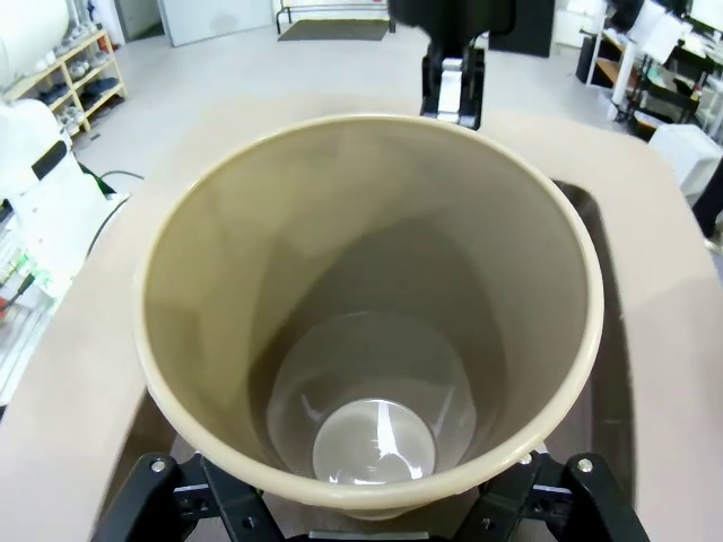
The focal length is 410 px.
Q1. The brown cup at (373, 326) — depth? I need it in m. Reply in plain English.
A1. Maybe 0.171 m.

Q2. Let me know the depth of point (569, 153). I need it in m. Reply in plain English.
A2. Roughly 0.383 m from the viewpoint.

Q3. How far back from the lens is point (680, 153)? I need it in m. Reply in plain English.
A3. It's roughly 1.498 m from the lens.

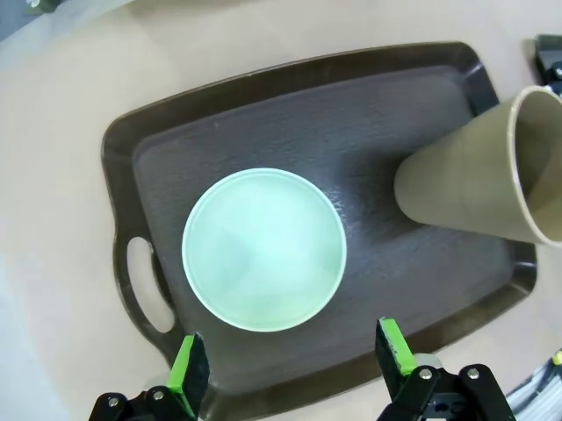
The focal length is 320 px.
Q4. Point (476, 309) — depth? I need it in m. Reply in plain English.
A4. Maybe 0.303 m.

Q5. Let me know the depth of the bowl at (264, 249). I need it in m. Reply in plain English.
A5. Roughly 0.252 m from the viewpoint.

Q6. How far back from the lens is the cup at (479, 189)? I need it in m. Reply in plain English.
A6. It's roughly 0.164 m from the lens.

